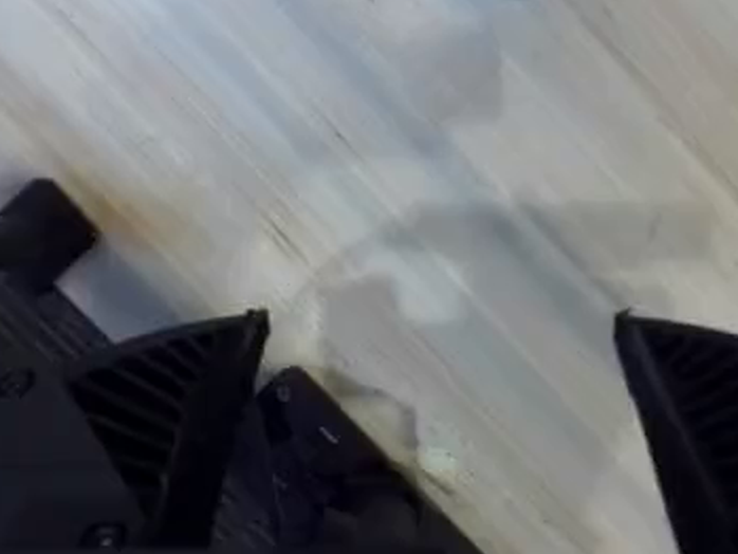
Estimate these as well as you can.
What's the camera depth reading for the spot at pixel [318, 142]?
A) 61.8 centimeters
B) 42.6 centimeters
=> B) 42.6 centimeters
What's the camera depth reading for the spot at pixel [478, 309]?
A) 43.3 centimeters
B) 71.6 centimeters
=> A) 43.3 centimeters
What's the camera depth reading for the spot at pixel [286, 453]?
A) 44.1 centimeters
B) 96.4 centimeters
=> A) 44.1 centimeters
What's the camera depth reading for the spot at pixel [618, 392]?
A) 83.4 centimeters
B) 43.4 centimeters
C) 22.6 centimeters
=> B) 43.4 centimeters
